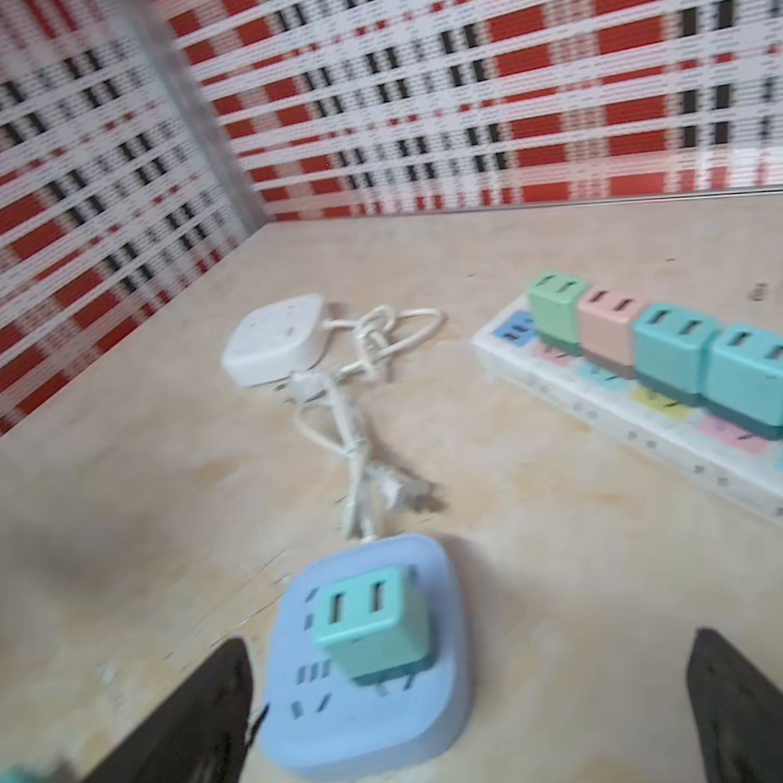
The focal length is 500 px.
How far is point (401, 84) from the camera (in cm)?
63.7
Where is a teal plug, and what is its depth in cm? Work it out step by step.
Location: (675, 331)
Endpoints: (660, 394), (680, 307)
Size in the image = √((680 - 660)² + (394 - 307)²) = 89 px
Real size ≈ 4.9 cm
Distance from the camera = focal length · real size / size in the image = 500 · 4.9 / 89 = 27.5 cm
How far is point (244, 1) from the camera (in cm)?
64.2
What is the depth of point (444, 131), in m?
0.658
